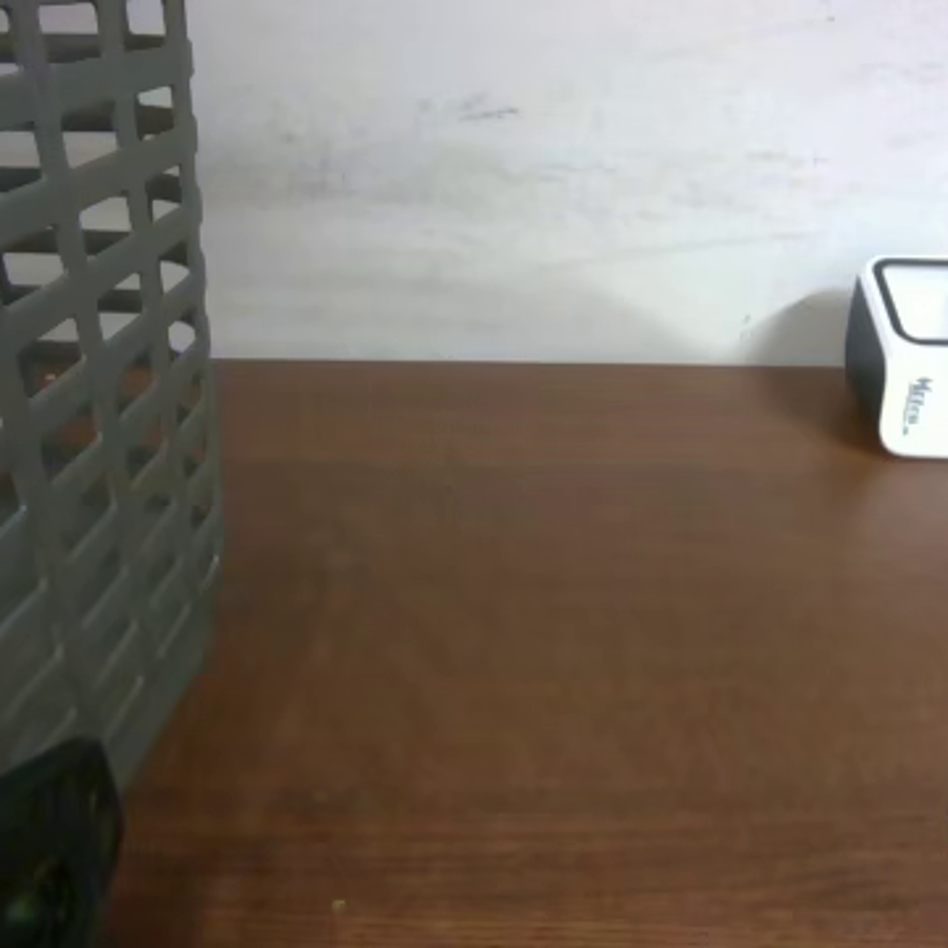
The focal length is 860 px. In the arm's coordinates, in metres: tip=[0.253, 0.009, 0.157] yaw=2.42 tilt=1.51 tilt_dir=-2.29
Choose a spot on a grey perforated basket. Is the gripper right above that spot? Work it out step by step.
Grey perforated basket: at (40, 127)
Spot straight below the gripper: below the picture
Error right in the picture ≈ -0.114 m
Error up in the picture ≈ 0.137 m
Picture right, in the arm's axes = (cos(yaw), sin(yaw)) = (cos(2.42), sin(2.42)) = (-0.751, 0.661)
Picture up, in the arm's axes = (-sin(yaw), cos(yaw)) = (-0.661, -0.751)
Move = error right * picture right + error up * picture up = -0.114 * (-0.751, 0.661) + 0.137 * (-0.661, -0.751) = (-0.005, -0.178) m
Target = tip + move = (0.253, 0.009) + (-0.005, -0.178) = (0.248, -0.169) m
Distance to move = sqrt((-0.005)^2 + (-0.178)^2) = 0.178 m
Lined up (within 0.02 m)? 0.178 >= 0.02, so no
